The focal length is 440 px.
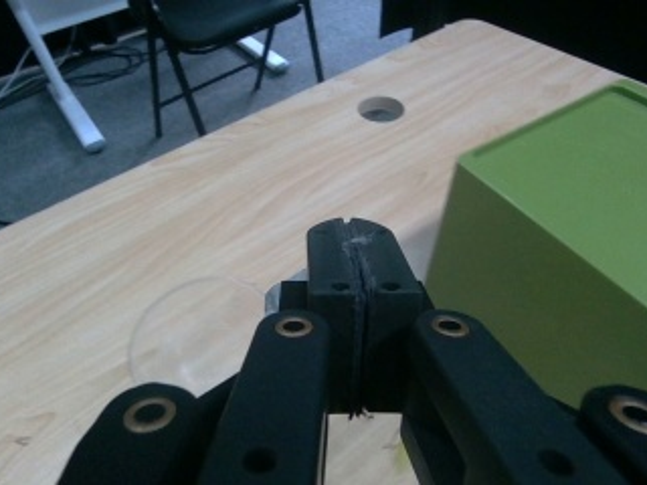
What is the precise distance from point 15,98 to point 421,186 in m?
1.823

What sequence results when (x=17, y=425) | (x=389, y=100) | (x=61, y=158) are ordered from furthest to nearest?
(x=61, y=158)
(x=389, y=100)
(x=17, y=425)

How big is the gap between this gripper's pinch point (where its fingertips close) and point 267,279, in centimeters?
22.5

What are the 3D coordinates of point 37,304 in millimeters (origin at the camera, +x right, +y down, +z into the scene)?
(-216, 47, 318)

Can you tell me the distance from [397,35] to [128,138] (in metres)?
1.160

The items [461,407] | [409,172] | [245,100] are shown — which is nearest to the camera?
[461,407]

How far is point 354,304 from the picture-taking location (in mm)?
82

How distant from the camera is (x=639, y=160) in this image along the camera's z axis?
0.226m

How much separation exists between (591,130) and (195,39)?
959 mm

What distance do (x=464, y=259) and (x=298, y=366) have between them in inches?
8.03

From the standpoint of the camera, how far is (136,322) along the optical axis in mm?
308

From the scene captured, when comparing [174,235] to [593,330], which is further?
[174,235]

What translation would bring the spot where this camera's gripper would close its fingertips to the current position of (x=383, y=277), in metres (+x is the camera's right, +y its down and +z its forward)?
(0.006, 0.000, -0.027)

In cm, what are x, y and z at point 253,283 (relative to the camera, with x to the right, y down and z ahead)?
(-5.3, 3.1, 32.9)

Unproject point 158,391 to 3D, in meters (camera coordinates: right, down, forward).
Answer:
(-0.023, 0.021, 0.060)

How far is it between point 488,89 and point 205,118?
45.68 inches

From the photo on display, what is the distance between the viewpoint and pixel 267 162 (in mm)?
420

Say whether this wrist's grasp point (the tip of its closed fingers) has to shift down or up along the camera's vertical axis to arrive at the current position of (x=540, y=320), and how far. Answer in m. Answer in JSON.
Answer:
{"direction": "down", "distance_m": 0.032}

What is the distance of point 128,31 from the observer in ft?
6.087

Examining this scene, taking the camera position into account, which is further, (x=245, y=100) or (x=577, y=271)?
(x=245, y=100)

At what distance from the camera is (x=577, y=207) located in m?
0.205

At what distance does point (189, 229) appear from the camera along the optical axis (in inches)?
14.40

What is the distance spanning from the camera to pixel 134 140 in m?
1.409

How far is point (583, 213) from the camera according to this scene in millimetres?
203

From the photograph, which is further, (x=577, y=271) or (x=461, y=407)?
(x=577, y=271)

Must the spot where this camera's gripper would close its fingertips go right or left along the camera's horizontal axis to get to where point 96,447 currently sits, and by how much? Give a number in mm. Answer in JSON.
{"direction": "left", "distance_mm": 32}

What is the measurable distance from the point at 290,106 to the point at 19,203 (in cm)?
114.6
